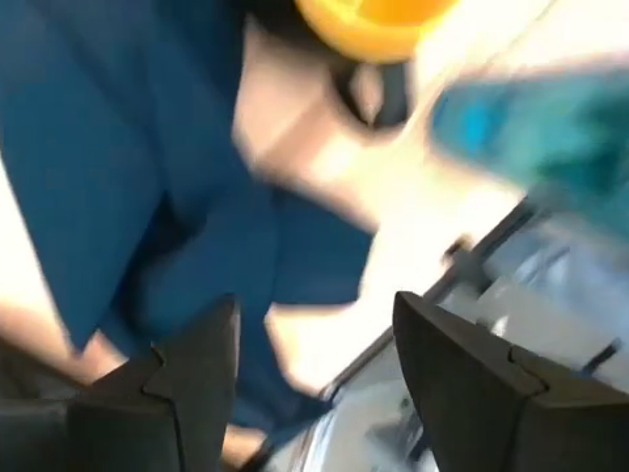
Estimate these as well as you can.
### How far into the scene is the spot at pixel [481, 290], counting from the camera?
37.6 centimeters

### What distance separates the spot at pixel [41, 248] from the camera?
21.1 centimeters

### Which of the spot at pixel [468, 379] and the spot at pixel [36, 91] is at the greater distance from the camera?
the spot at pixel [36, 91]

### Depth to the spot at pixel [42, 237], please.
20.9 centimeters

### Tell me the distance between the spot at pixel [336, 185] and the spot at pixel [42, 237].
18.8 centimeters

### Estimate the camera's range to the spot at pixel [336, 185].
30.6 centimeters

